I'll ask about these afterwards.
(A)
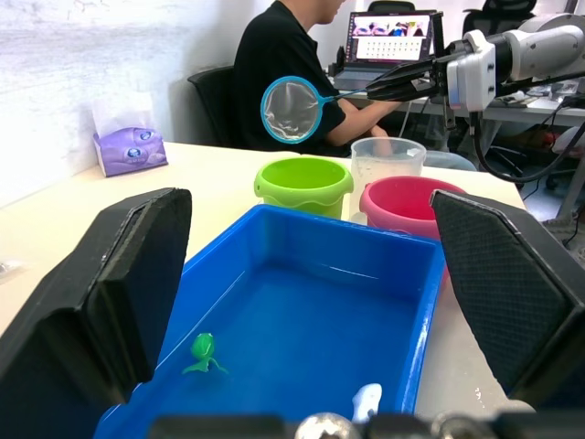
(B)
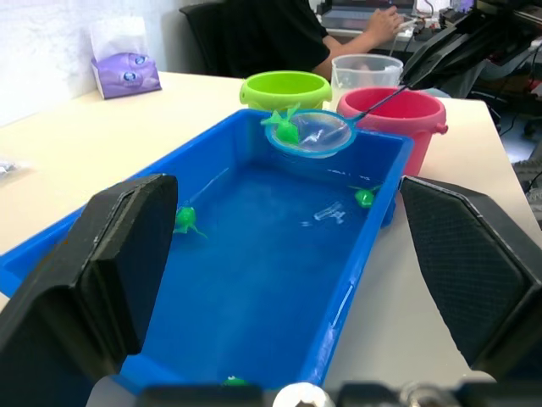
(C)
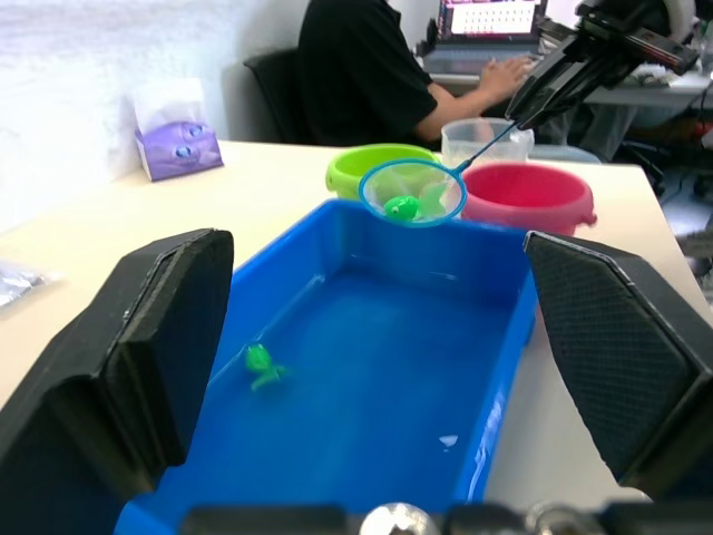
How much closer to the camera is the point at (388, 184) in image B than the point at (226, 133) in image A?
0.892 m
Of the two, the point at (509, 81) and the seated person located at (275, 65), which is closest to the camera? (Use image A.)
the point at (509, 81)
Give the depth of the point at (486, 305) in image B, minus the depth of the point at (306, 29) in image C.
-0.948 m
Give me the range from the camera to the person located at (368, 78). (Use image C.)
around 0.994 m
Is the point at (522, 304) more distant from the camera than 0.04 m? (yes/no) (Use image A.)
yes
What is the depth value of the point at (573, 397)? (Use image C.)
around 0.083 m
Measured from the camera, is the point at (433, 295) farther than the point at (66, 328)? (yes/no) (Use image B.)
yes
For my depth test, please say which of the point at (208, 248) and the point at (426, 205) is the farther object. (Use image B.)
the point at (208, 248)
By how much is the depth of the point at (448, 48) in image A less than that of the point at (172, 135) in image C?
0.341 m
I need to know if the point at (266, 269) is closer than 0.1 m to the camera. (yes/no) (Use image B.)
no
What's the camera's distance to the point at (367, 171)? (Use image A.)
around 0.433 m
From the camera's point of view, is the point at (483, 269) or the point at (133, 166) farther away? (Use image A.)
the point at (133, 166)
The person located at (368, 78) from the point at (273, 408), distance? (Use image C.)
around 0.877 m
